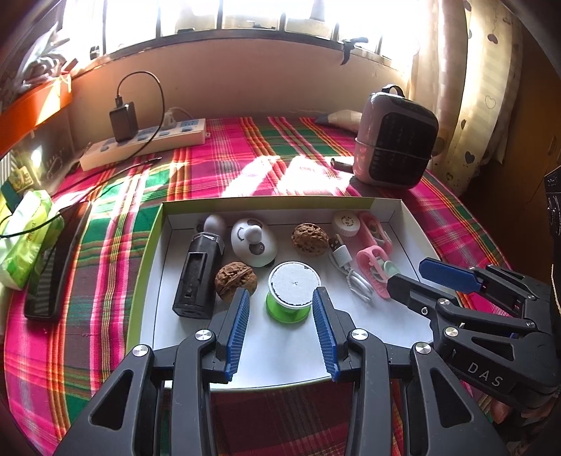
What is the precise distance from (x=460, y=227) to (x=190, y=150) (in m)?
0.449

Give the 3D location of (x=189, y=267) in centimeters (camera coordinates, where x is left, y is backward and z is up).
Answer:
(6.5, -14.4, -2.1)

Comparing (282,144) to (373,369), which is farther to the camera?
(282,144)

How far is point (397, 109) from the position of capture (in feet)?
0.635

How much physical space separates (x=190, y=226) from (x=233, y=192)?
7.0 cm

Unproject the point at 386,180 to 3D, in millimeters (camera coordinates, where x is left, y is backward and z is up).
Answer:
(-146, -263, 79)

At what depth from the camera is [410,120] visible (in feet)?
0.657

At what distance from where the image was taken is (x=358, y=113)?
402mm

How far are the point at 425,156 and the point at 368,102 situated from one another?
0.107 meters

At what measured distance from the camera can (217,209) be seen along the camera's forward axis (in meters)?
0.183

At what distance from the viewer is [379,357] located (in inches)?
2.47

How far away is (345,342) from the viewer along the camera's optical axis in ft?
0.244

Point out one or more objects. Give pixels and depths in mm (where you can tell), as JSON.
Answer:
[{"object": "black charger", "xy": [147, 140], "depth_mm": 282}, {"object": "green spool", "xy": [293, 295], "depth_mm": 128}, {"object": "green packet", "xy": [26, 235]}, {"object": "pink heater", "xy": [394, 147], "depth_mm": 228}, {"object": "white panda toy", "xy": [253, 242], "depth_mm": 167}]

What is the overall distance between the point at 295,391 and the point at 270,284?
0.075 meters

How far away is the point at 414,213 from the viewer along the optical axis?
0.255 metres

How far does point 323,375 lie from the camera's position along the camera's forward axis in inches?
4.80

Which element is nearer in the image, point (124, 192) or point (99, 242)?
point (99, 242)

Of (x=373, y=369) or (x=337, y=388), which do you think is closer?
(x=373, y=369)
